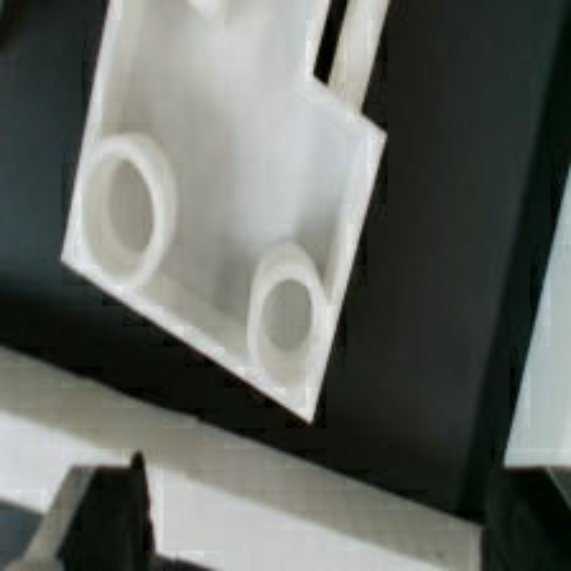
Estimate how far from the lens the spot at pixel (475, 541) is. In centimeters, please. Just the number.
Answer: 19.7
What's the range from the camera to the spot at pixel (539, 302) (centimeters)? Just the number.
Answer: 19.5
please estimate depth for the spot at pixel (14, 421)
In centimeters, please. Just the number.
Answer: 15.3
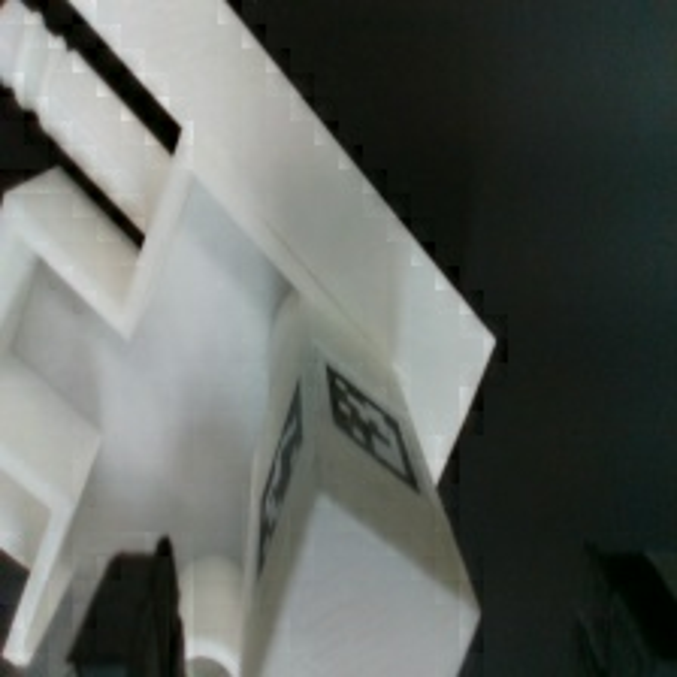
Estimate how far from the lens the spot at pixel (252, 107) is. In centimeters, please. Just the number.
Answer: 12.3
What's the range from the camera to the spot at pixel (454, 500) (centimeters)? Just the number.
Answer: 18.4
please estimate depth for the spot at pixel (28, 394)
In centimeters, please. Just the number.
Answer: 14.6
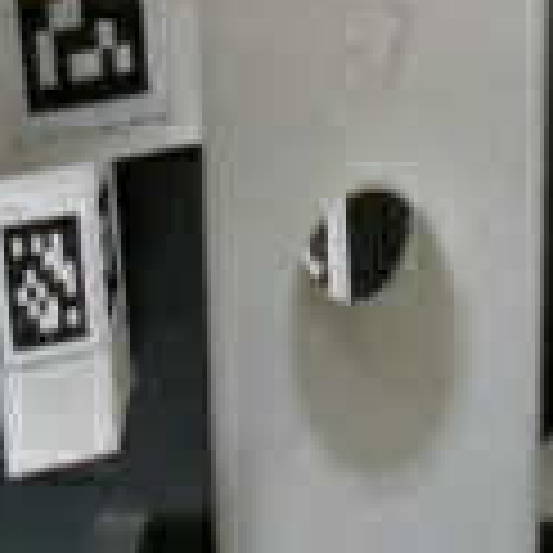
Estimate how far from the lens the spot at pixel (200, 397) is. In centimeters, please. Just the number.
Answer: 23.6
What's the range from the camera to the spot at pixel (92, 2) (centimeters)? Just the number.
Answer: 11.8
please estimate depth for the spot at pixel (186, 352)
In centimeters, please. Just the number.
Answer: 23.3
